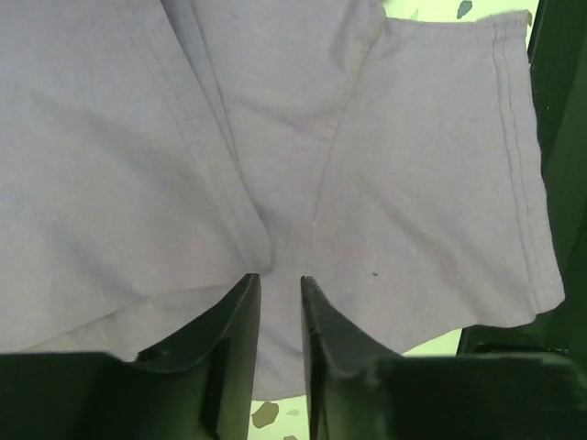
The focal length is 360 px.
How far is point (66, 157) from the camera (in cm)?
18.8
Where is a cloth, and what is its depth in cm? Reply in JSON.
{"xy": [359, 142], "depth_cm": 21.1}
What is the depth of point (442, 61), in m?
0.209
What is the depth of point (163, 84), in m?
0.189
